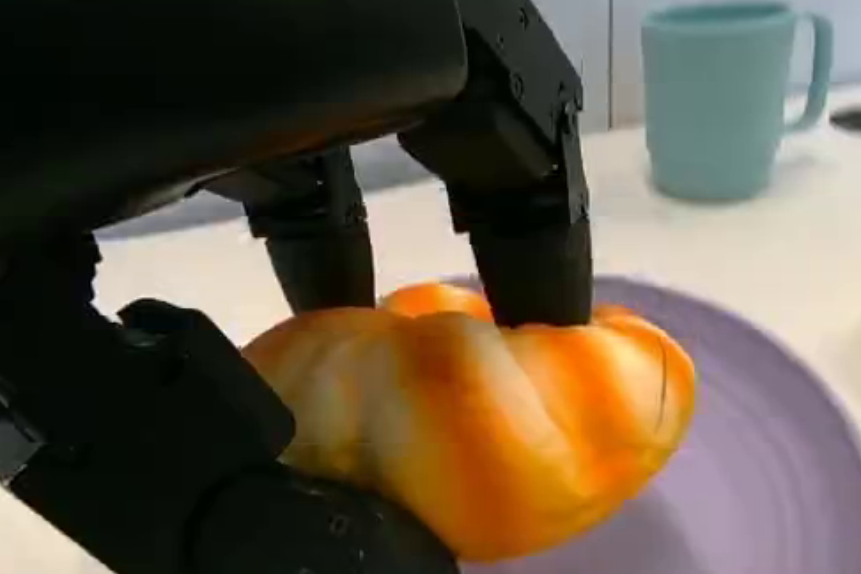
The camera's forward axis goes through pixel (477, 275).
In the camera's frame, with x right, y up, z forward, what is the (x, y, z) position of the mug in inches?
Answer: (4.5, 4.1, 13.0)
